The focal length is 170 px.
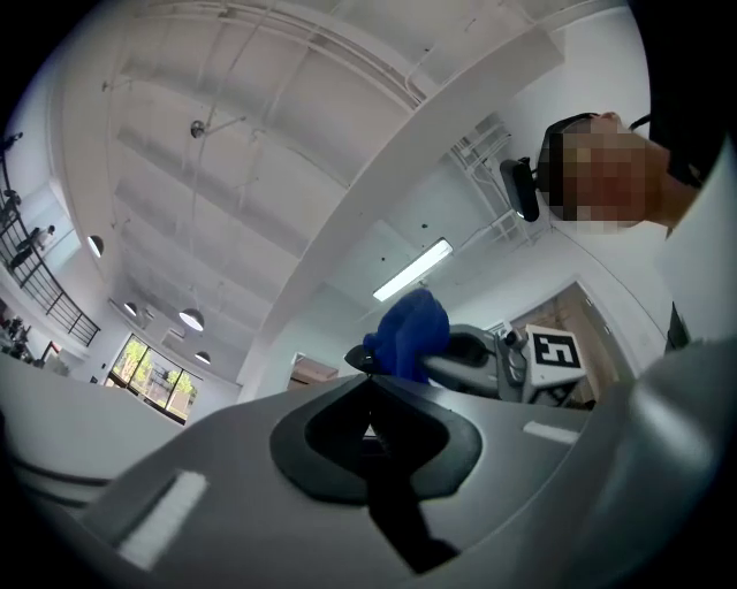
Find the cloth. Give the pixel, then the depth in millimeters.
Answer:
(410,331), 177 millimeters

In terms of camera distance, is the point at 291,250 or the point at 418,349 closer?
the point at 418,349

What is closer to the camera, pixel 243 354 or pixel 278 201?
pixel 278 201

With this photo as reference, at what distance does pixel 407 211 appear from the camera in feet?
7.678

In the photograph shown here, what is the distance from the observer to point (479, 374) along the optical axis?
0.549 feet

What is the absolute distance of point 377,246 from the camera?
9.244 ft

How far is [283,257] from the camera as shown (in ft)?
9.025

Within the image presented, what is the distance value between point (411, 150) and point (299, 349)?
292.5 cm

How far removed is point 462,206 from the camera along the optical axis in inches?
86.19

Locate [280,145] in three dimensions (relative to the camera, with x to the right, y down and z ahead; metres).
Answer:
(-1.133, -1.887, 1.683)

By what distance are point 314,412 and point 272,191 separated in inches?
113.81

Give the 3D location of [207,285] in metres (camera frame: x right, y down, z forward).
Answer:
(-3.548, -0.149, 3.021)

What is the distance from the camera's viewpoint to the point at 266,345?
2094mm

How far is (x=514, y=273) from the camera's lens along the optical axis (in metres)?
2.125

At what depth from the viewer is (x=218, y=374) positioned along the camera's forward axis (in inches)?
151.30

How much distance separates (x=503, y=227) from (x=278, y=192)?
3.342m

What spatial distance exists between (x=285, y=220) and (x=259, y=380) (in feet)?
7.939

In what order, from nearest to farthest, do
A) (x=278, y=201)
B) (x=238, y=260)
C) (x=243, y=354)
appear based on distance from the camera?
(x=278, y=201)
(x=238, y=260)
(x=243, y=354)
